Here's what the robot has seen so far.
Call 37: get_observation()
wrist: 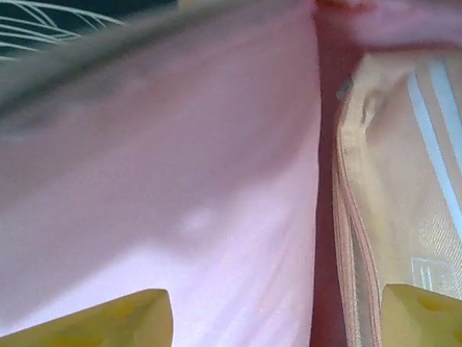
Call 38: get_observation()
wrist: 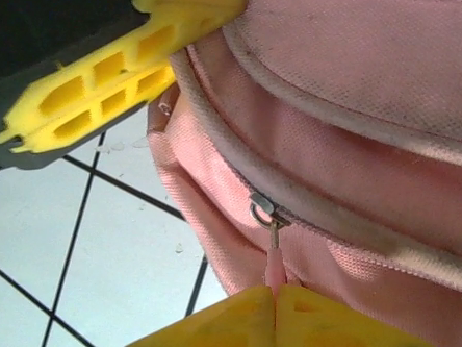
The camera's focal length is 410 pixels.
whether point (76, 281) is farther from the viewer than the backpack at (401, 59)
Yes
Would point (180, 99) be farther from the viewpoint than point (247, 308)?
Yes
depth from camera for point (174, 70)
The depth is 4.1 inches.
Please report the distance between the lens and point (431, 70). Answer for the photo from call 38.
I'd estimate 3.4 inches.
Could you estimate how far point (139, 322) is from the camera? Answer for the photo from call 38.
Around 9.5 inches.
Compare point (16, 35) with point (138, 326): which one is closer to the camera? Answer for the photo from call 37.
Closer: point (138, 326)
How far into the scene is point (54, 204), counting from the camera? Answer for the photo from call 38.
Somewhere near 11.3 inches.
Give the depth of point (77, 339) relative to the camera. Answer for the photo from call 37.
Depth: 3.0 inches.
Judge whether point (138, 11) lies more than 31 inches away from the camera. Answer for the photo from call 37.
No
